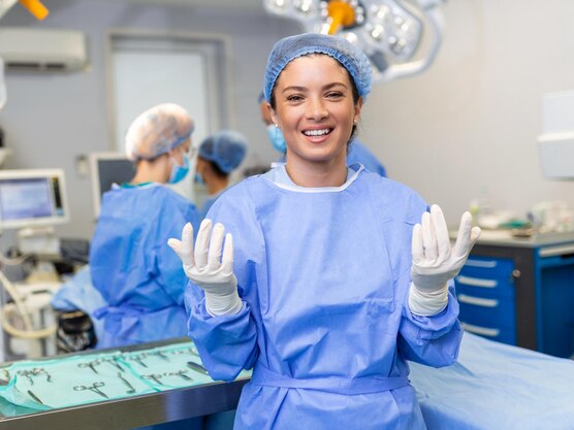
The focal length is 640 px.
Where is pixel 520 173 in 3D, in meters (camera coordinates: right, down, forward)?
(1.34, -0.24, 3.72)

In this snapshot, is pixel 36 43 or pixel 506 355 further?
pixel 36 43

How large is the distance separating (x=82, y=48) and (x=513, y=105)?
9.33ft

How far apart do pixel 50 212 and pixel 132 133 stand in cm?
160

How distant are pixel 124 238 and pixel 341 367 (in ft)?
3.74

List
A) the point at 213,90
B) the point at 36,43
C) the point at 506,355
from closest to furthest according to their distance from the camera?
the point at 506,355 < the point at 36,43 < the point at 213,90

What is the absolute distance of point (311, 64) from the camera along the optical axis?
130 cm

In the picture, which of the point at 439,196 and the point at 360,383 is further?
the point at 439,196

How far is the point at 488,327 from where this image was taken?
323 cm

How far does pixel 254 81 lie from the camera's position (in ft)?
17.8

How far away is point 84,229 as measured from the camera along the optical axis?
4.73 m

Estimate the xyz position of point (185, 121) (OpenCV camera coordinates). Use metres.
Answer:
(-0.38, -0.35, 2.39)

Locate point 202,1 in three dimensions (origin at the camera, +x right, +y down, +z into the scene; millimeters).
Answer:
(-654, -1661, 4999)

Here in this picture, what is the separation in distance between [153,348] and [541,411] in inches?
40.3

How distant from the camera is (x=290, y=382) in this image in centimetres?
125

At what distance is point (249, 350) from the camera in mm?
1252

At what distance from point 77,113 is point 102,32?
2.13ft

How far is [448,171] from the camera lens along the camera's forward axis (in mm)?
4183

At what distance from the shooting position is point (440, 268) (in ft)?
3.77

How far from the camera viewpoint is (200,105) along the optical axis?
17.4 ft

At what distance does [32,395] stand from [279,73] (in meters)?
0.89

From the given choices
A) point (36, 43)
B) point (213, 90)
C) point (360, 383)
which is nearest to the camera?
point (360, 383)

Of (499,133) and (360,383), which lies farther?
(499,133)
